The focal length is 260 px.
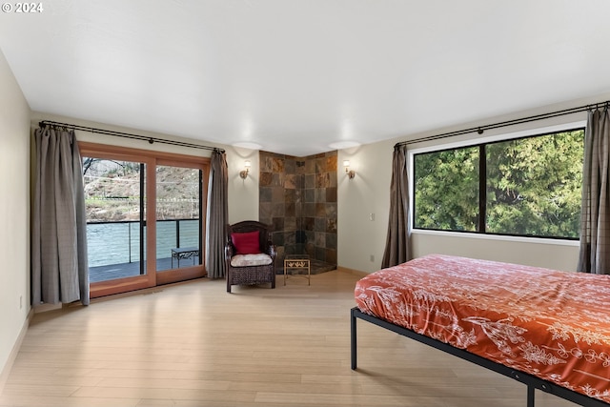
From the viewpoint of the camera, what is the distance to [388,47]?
1.82m

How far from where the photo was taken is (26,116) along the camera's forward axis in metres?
2.80

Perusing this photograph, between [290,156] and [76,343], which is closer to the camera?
[76,343]

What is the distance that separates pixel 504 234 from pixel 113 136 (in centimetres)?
542

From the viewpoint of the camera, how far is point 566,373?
3.98 feet

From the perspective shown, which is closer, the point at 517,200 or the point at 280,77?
the point at 280,77

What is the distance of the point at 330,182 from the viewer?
5.36m

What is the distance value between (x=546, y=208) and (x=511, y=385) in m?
2.23

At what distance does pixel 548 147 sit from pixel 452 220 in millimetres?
1396

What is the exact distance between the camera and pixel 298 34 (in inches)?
67.0

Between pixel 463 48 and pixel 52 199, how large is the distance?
4404 mm

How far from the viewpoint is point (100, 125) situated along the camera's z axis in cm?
356

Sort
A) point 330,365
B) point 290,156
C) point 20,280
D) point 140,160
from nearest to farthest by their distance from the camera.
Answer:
point 330,365 → point 20,280 → point 140,160 → point 290,156

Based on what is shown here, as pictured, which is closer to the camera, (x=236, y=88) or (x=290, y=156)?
(x=236, y=88)

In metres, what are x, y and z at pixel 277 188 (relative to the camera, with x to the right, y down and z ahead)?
(-0.57, -0.32, 5.50)

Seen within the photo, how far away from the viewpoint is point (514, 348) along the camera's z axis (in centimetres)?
137

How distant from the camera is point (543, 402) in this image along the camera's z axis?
1722 mm

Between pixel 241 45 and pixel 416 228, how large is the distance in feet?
12.0

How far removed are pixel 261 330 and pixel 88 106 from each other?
10.3 feet

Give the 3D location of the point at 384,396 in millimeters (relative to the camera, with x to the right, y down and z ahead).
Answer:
(535, 1302, 1756)

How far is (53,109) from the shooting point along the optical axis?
9.96 ft

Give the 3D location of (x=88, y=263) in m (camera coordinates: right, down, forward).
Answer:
(-2.78, 0.77, 3.35)

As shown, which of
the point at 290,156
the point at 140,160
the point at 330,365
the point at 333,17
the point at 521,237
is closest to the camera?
the point at 333,17
